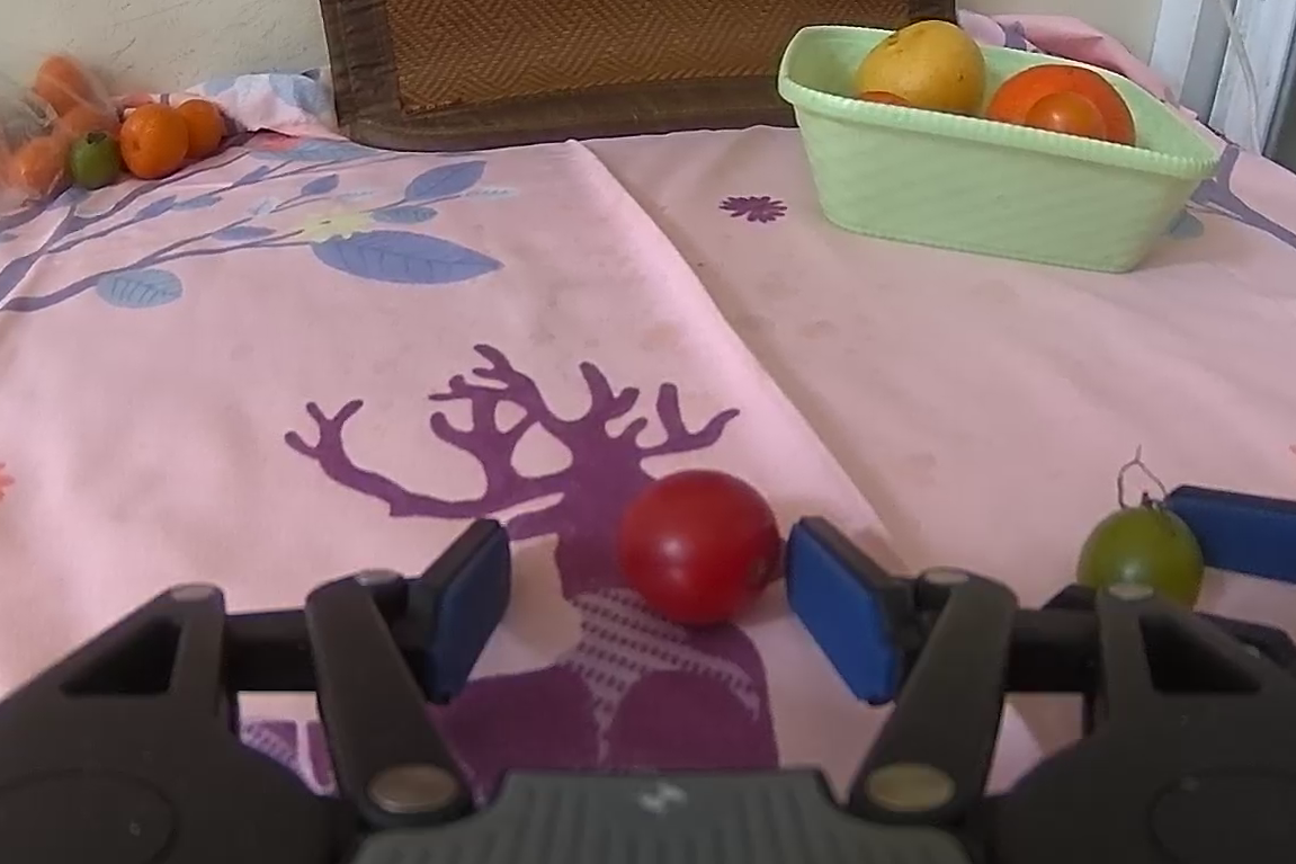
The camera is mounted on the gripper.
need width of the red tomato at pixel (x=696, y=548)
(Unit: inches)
1.2 in

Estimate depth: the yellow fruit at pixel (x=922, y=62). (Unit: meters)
0.351 m

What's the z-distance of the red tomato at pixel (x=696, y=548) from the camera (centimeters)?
14.5 cm

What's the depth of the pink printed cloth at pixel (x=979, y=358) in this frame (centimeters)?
23.7 cm

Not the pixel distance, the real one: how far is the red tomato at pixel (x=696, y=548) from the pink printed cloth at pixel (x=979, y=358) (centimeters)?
13.0 cm

